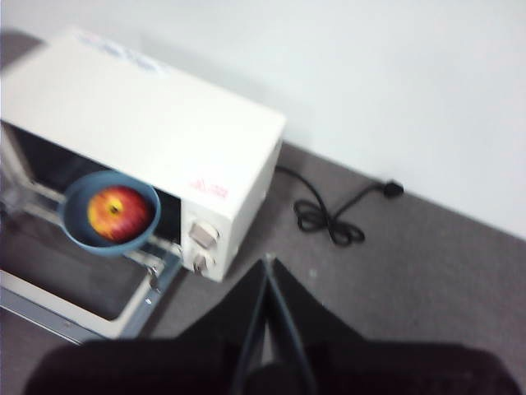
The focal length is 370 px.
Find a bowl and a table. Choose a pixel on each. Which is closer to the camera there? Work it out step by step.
Bowl: pixel (78, 226), depth: about 47.6 cm
Table: pixel (427, 272), depth: about 68.6 cm
Comparison: 47.6 < 68.6
Closer to the camera: bowl
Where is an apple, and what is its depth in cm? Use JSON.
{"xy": [116, 212], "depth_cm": 46.8}
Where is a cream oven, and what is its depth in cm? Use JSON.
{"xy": [157, 123], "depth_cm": 47.4}
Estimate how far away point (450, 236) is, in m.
0.75
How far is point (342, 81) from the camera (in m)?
0.66
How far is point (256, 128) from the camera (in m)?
0.51
